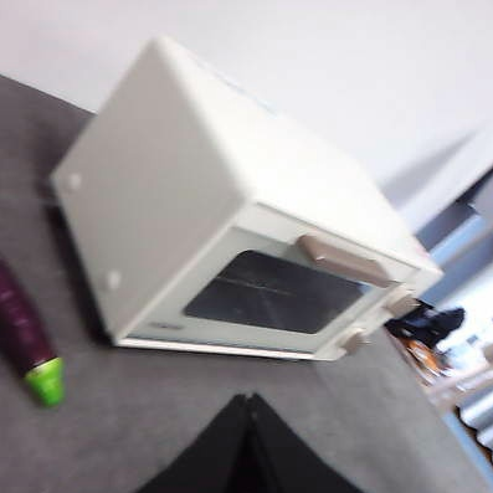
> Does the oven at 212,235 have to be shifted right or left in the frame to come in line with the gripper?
Right
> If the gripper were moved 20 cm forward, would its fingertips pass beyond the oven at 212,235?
No
